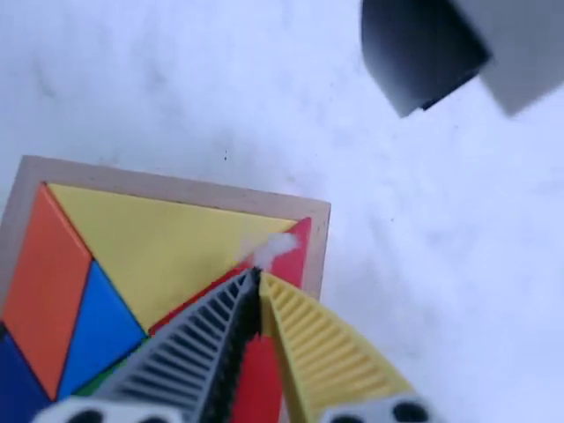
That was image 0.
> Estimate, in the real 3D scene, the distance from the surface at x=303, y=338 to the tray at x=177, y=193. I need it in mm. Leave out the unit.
83
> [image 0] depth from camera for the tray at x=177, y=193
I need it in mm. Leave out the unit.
152
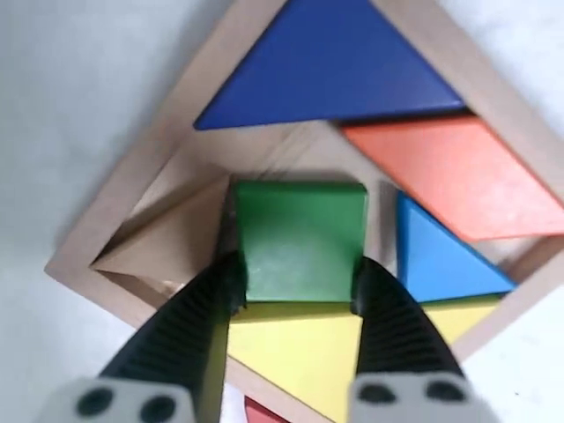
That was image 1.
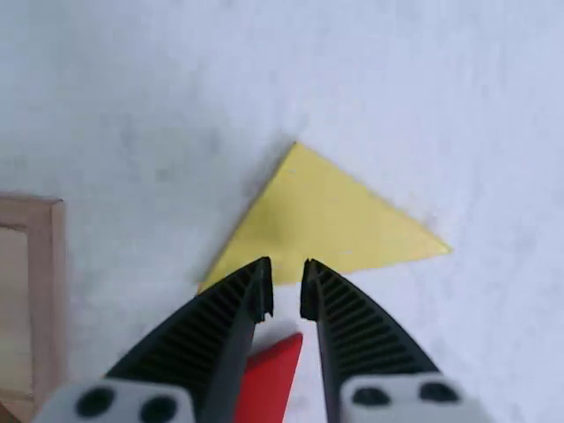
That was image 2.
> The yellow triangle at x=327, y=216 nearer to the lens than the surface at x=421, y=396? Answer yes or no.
no
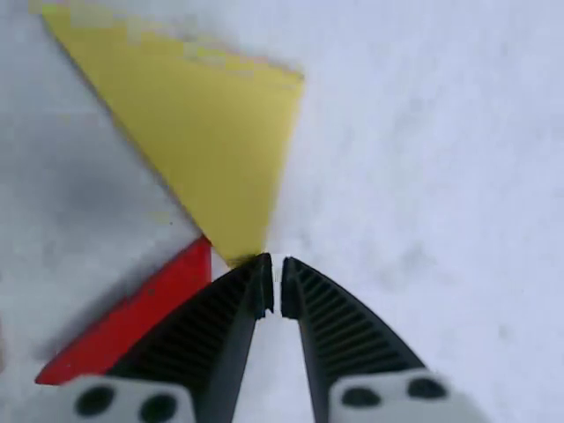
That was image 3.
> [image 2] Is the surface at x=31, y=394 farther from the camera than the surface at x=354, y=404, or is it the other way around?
surface at x=31, y=394
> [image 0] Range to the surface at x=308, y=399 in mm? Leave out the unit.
79
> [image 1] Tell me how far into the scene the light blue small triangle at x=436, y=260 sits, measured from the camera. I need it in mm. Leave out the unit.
140
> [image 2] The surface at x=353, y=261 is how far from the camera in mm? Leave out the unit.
151
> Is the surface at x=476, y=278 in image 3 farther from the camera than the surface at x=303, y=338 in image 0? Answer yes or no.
yes
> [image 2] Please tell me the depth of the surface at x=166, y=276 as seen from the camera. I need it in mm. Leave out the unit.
156
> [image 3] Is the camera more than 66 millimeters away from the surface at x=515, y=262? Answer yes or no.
yes
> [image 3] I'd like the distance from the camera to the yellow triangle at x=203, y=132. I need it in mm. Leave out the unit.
117
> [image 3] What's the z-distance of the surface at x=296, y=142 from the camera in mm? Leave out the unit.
119
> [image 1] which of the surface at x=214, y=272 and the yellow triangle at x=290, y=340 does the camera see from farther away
yellow triangle at x=290, y=340
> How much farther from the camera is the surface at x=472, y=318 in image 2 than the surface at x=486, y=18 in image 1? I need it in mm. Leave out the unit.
50
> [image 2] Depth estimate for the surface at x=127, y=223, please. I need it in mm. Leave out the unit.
151
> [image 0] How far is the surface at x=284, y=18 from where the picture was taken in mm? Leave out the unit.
184
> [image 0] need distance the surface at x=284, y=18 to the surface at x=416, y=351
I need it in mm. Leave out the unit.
154
